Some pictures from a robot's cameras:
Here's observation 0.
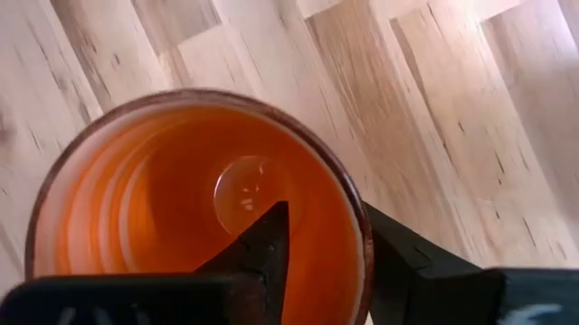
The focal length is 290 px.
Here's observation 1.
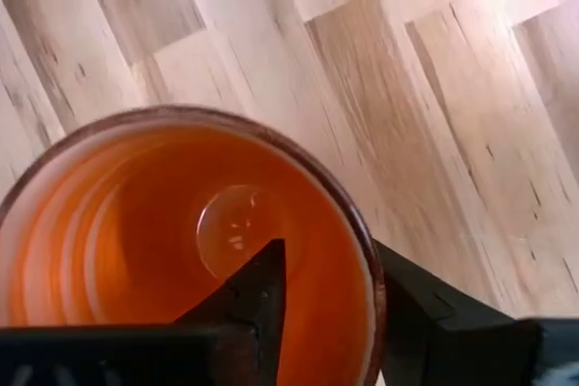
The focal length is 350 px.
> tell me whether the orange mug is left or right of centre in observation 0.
left
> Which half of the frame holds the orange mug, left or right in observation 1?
left
